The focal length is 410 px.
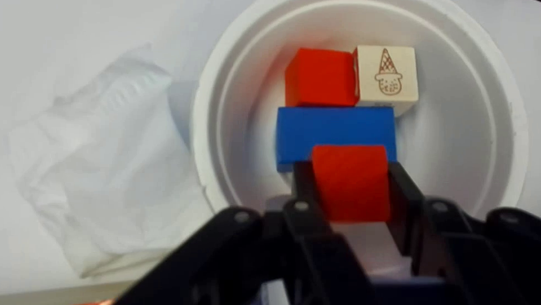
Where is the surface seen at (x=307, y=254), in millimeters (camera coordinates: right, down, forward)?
(9, 24, 97)

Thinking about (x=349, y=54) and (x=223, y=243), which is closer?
(x=223, y=243)

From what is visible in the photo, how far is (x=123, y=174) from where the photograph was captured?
0.19 m

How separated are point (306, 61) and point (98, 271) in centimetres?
16.1

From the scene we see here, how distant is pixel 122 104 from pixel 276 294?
5.29 inches

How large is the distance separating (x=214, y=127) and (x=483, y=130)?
137mm

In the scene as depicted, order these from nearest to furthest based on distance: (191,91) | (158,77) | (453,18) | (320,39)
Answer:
(158,77) → (453,18) → (320,39) → (191,91)

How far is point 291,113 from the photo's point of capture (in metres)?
0.21

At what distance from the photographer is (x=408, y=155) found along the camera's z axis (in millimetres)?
240

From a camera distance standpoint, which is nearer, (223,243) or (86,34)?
(223,243)

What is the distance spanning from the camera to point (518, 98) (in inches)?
7.66

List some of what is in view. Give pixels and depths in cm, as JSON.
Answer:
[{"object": "white bowl", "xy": [515, 130], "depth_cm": 19.2}, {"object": "cream block", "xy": [386, 72], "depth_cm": 21.3}, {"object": "red block", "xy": [352, 186], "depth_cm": 15.5}, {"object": "long blue block", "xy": [335, 126], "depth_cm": 21.0}]

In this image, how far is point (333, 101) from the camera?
212mm

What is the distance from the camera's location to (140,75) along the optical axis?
18.3cm

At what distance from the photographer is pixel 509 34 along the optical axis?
0.26 meters

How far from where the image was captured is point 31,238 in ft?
0.78

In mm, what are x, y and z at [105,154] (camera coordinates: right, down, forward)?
(-80, 1, 197)

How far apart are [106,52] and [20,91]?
2.23 inches
